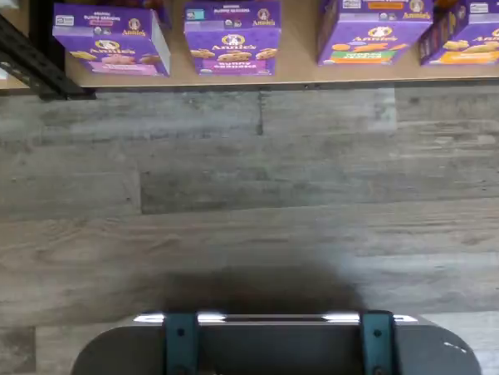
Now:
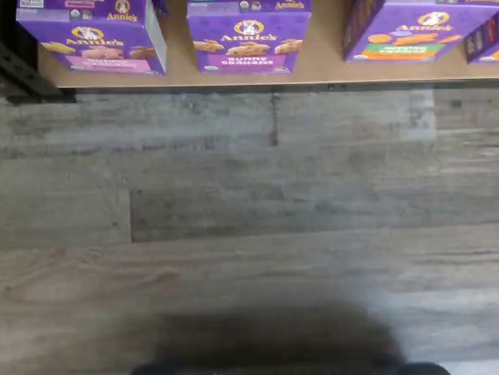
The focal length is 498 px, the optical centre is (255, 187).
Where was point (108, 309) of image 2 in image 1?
[122, 269]
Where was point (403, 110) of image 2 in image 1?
[368, 105]
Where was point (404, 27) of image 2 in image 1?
[358, 38]
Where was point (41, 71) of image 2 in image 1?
[68, 73]
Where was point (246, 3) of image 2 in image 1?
[229, 21]
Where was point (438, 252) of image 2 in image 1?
[397, 224]
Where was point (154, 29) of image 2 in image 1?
[159, 41]
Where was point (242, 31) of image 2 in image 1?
[228, 42]
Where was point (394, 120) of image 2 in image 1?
[361, 113]
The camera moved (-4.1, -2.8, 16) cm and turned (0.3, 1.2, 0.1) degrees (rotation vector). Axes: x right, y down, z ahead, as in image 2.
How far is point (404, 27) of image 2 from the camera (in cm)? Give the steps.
In image 1: (358, 38)
Lens distortion: small
Corrected for the turn = (358, 38) rotated by (-0.3, -1.2, -0.1) degrees = (347, 41)
Parallax in x = 347 - 404 = -57 px
Pixels from centre = 347 - 255 = 92 px
Depth = (focal length * move right - pixels from centre * move ahead) / parallax = (498 * (-4.1) - 92 * 16) / (-57) = (-2041.8 - 1472) / (-57) = -3513.8 / (-57) = 61.6 cm
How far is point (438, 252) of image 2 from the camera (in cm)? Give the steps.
In image 1: (397, 224)
Lens distortion: small
Corrected for the turn = (397, 224) rotated by (-0.3, -1.2, -0.1) degrees = (386, 226)
Parallax in x = 386 - 438 = -52 px
Pixels from centre = 386 - 255 = 131 px
Depth = (focal length * move right - pixels from centre * move ahead) / parallax = (498 * (-4.1) - 131 * 16) / (-52) = (-2041.8 - 2096) / (-52) = -4137.8 / (-52) = 79.6 cm
